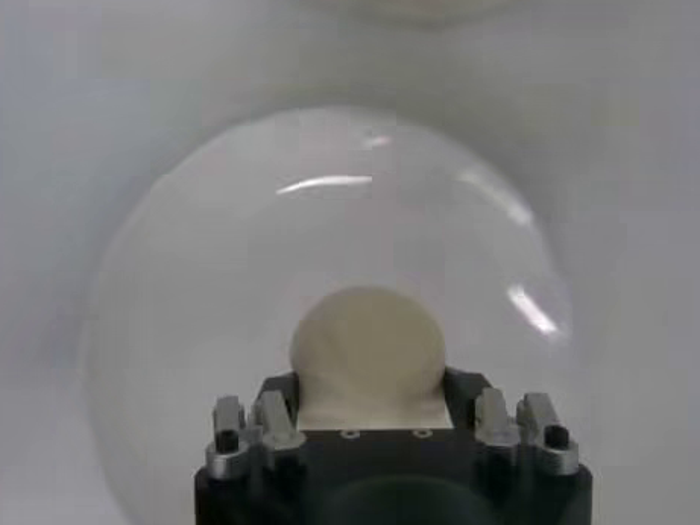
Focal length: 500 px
farther object (point (694, 424) | the plate at (167, 267)): Point (694, 424)
Euclidean point (517, 331)–the plate at (167, 267): 0.235 metres
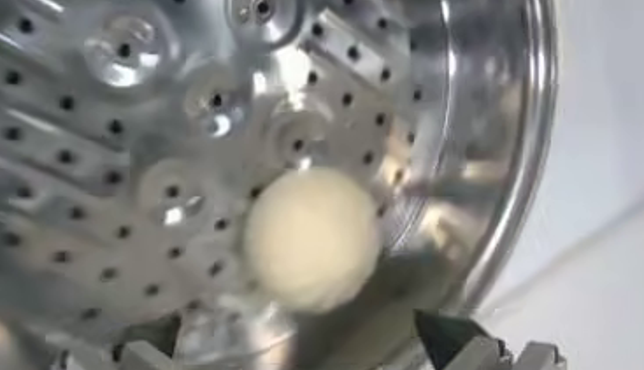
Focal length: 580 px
farther object (point (16, 362) | point (267, 258)): Point (267, 258)
Euclidean point (560, 174)–the bun at (309, 241): 0.400 metres
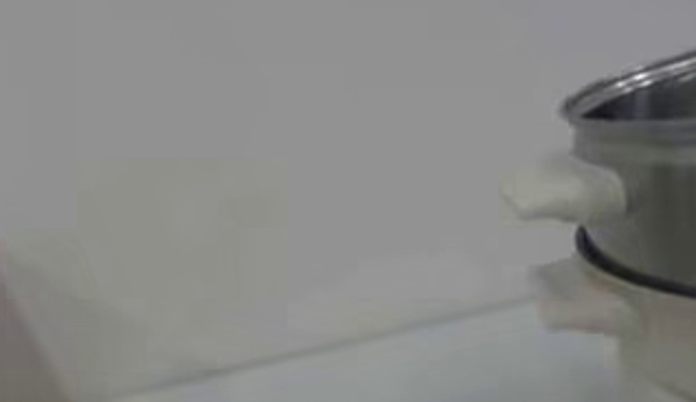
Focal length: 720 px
farther object (point (642, 196) | point (25, 356)): Point (25, 356)
Euclidean point (25, 356)–point (150, 93): 0.310 metres
